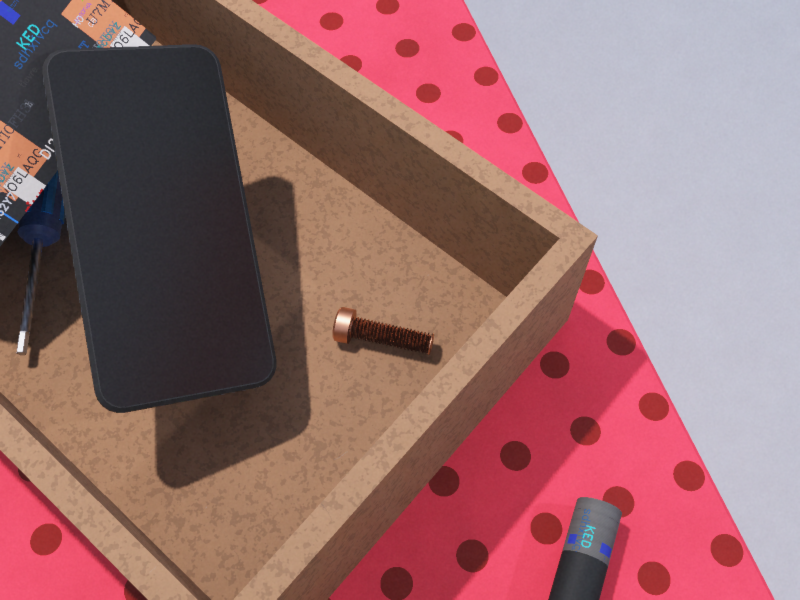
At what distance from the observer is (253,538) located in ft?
1.183

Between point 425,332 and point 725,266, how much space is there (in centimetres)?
93.6

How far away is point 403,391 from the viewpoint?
0.387 metres

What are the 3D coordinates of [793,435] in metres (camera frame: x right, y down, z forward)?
(0.488, 0.168, 1.109)

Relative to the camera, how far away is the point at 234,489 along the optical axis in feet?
1.213

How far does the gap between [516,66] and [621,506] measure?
110.6 cm

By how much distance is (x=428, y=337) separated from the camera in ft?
1.269

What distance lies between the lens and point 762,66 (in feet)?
4.489

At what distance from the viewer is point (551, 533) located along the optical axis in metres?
0.362

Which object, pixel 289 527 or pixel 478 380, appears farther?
pixel 289 527

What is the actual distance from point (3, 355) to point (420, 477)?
0.642 feet

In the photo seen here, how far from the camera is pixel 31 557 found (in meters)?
0.362

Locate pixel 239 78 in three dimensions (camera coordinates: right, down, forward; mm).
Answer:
(-79, -108, 438)

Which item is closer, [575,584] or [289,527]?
[575,584]

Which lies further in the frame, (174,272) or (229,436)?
(229,436)

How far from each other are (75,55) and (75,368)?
135 millimetres

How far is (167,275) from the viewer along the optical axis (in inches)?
13.59
